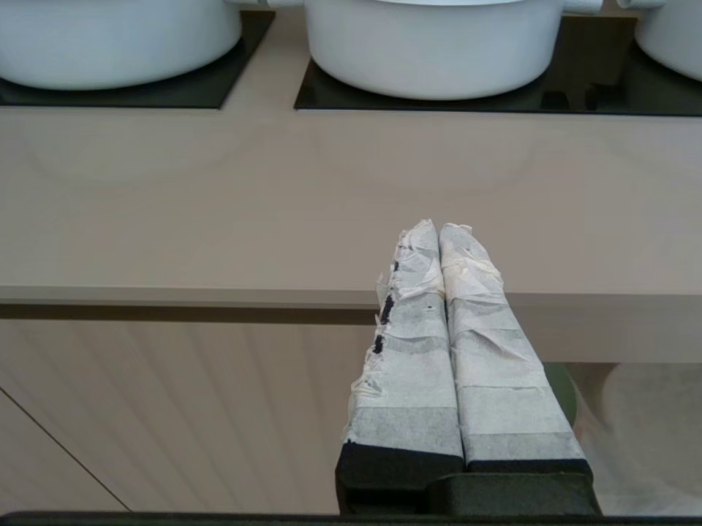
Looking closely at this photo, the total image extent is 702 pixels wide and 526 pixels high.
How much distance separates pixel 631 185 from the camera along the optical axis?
1.324ft

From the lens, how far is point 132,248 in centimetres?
38.5

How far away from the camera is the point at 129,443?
47.5 centimetres

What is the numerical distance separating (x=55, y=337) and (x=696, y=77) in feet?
2.27

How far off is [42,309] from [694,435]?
85.2 cm

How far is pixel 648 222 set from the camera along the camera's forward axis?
0.37 meters

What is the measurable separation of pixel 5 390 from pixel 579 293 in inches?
18.81

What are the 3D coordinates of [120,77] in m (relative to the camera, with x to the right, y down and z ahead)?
(-0.245, -0.199, 0.536)

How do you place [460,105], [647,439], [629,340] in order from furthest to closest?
[647,439] > [460,105] > [629,340]

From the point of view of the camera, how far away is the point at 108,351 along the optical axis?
392mm

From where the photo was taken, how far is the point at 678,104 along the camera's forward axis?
19.30 inches

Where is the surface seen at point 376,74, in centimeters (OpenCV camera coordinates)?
(2.7, -19.6, 49.8)

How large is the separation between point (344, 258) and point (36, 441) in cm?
36.2

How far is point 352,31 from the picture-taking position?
0.47 meters

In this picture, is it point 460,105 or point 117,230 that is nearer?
point 117,230

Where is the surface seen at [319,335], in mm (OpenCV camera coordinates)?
(-23, 55, 365)

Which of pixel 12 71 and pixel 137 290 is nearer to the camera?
pixel 137 290

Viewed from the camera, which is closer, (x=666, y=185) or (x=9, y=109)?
(x=666, y=185)

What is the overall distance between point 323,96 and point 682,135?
37.7 cm

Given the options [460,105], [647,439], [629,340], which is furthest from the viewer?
[647,439]

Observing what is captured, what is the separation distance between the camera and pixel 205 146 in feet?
1.56

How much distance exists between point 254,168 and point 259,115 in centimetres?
9.3

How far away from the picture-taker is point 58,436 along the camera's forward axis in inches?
18.62
